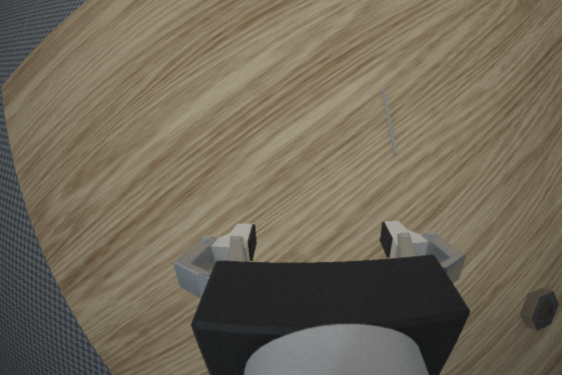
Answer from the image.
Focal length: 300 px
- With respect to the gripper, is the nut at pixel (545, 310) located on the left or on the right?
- Right
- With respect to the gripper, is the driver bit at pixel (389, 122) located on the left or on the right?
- Right
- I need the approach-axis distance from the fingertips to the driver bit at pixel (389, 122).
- Roughly 11.0 centimetres
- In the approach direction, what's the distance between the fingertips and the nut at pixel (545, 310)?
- Roughly 0.9 centimetres
